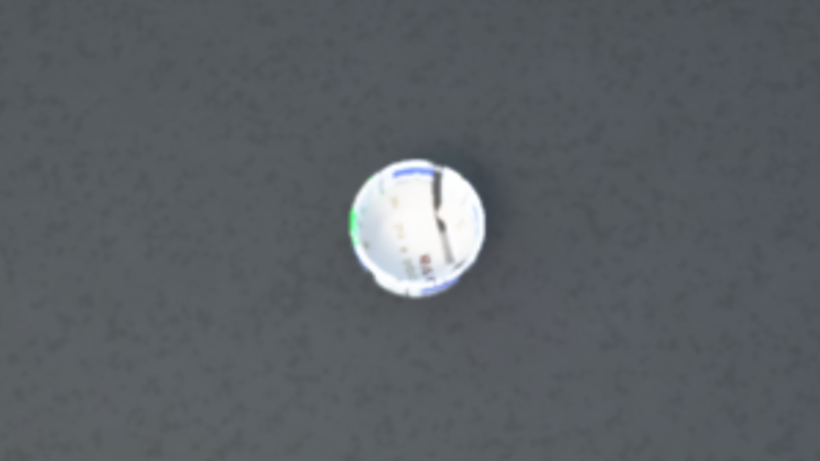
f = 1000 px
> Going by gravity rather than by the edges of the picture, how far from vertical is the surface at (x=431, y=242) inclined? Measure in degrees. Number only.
90
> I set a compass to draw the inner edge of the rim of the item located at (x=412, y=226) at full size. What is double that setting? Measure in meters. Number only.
0.050
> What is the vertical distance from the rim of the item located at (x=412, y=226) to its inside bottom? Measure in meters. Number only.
0.035
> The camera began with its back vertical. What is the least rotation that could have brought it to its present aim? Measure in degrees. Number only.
71
